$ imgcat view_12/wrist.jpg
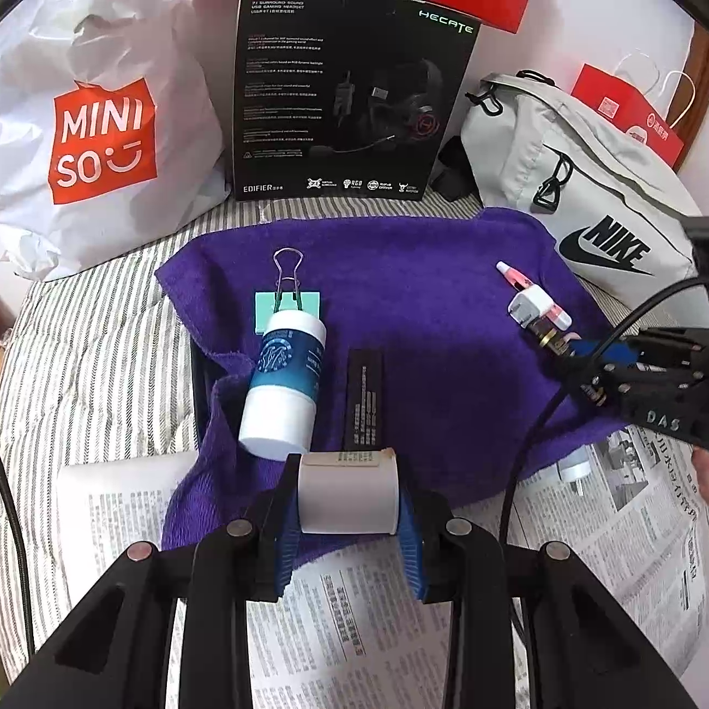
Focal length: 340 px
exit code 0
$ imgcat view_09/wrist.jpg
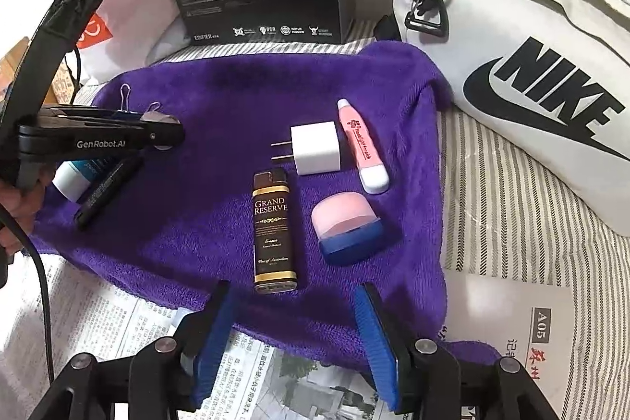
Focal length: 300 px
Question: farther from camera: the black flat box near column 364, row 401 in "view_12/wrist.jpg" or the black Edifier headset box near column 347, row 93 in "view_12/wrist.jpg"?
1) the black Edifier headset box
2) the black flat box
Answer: 1)

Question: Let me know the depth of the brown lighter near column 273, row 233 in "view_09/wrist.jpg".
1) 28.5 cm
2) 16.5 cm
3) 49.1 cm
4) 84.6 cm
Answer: 2)

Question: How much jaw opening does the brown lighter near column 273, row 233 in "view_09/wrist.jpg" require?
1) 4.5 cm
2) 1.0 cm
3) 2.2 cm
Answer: 3)

